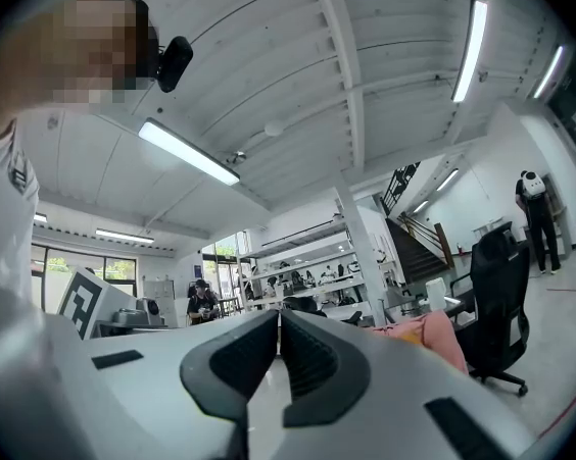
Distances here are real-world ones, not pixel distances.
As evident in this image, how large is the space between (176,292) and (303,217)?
6410 mm

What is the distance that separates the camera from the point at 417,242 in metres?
4.66

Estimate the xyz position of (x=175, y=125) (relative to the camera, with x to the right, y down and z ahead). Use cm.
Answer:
(-117.7, -111.5, 122.8)

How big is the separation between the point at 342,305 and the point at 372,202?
8358 mm

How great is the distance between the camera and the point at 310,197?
9.663 ft

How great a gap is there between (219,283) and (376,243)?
6125mm

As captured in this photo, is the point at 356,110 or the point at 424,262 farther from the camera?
the point at 424,262

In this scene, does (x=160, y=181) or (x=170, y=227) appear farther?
(x=170, y=227)

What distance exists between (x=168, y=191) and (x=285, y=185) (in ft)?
6.68

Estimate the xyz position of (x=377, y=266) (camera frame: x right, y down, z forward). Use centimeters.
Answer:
(137.4, 55.5, 214.8)

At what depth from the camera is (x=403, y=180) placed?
488.8 centimetres

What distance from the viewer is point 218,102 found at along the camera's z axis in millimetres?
1183

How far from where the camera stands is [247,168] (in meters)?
2.19

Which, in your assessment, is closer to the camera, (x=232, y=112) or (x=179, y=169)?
(x=232, y=112)

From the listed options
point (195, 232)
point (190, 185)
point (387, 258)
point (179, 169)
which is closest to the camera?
point (179, 169)

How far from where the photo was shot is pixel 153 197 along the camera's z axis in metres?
2.05

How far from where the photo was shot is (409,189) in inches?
169.67

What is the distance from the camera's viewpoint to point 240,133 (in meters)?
1.59

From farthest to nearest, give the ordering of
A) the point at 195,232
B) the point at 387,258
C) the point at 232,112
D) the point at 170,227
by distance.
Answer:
1. the point at 387,258
2. the point at 195,232
3. the point at 170,227
4. the point at 232,112

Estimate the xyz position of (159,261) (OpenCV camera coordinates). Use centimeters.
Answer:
(-408.5, 98.3, 398.8)

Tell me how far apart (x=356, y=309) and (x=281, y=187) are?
7.913 ft

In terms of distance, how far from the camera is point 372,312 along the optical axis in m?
1.69

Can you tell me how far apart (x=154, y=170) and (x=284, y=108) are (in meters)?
1.85
